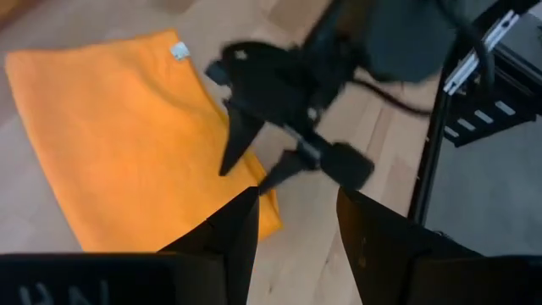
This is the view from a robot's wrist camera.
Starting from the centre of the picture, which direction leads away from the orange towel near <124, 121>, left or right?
right
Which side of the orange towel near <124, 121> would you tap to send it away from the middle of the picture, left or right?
right
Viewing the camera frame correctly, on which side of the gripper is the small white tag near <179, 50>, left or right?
left
